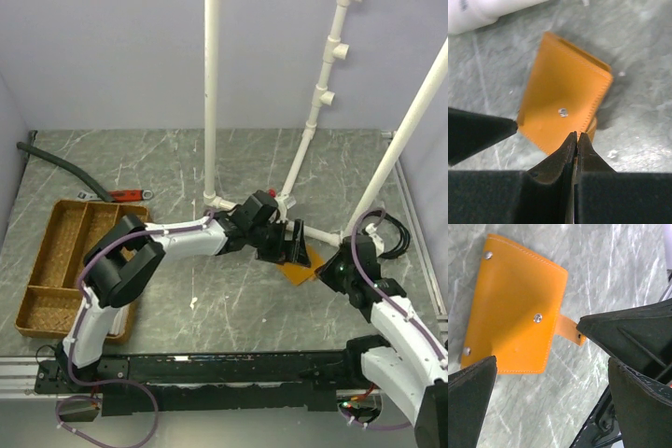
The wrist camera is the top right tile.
> Please report the distance between the lens and the card holder at column 567, row 93. I need it in millimetres.
176
> How far is the surface at column 462, row 157 from the card holder at column 567, row 93, in millimetres?
123
> Please report how much more distance separates the camera from the surface at column 462, row 157 than from the surface at column 590, row 93. I need it in millimetres.
49
> Range to the surface at column 497, row 151, in millimetres?
287
> what is distance of the surface at column 547, row 88 to the camera
I need it in millimetres.
187
